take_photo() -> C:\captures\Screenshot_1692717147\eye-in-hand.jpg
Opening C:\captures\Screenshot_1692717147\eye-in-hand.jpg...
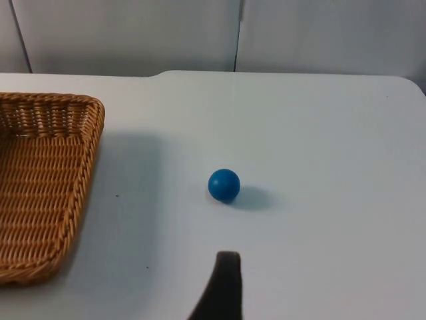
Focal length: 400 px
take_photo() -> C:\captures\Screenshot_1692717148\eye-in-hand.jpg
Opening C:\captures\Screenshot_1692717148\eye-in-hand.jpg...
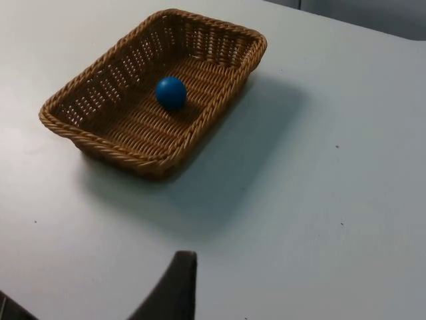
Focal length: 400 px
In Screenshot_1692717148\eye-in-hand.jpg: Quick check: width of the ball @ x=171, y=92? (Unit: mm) approximately 43 millimetres
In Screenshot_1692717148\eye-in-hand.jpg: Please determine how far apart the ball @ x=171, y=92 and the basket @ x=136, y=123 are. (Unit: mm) approximately 65 millimetres
